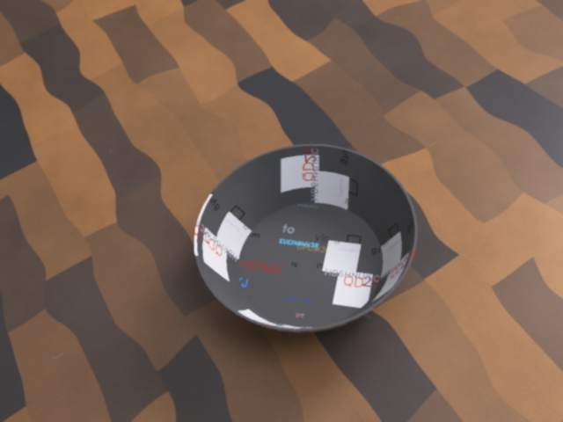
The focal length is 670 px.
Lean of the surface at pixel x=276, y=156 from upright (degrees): 20
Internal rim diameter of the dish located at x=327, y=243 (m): 0.088
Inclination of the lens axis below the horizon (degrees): 54
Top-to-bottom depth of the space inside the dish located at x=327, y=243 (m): 0.026
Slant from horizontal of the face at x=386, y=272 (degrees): 60
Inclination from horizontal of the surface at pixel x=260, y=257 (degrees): 0
